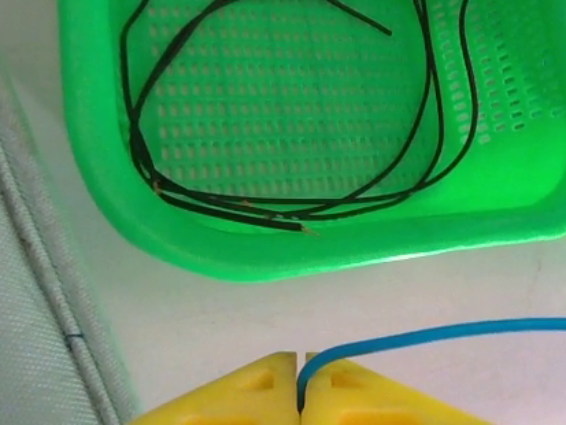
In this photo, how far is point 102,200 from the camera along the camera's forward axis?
17.8 cm

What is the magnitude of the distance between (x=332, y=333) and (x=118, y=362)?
14.6 cm

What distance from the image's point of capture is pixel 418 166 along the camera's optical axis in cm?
34.0

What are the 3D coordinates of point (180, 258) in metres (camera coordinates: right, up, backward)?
(-0.034, -0.015, -0.183)

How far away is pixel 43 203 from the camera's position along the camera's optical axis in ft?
0.596

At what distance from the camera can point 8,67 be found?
0.264m

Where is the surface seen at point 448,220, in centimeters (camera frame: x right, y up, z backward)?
(7.2, -0.3, -23.2)

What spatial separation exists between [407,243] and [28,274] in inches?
5.41

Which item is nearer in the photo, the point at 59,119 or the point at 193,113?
the point at 59,119

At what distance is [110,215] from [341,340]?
168mm

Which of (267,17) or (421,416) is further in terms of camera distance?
(267,17)

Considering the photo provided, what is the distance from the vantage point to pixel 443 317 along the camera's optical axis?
0.329 m

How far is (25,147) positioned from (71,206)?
0.273ft

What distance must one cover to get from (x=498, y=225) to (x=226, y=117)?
0.500ft

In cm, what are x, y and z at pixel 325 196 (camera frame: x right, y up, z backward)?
(2.5, 0.9, -31.2)

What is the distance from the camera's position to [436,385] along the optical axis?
319mm

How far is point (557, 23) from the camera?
11.26 inches

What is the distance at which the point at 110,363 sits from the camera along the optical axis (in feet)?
0.587

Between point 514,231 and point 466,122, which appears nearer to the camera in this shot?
point 514,231

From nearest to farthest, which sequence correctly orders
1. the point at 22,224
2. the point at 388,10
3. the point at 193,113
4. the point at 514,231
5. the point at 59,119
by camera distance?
the point at 22,224 < the point at 514,231 < the point at 59,119 < the point at 193,113 < the point at 388,10

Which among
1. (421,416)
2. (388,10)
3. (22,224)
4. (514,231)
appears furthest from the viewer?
(388,10)

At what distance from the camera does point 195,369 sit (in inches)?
10.66

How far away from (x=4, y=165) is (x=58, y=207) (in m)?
0.022
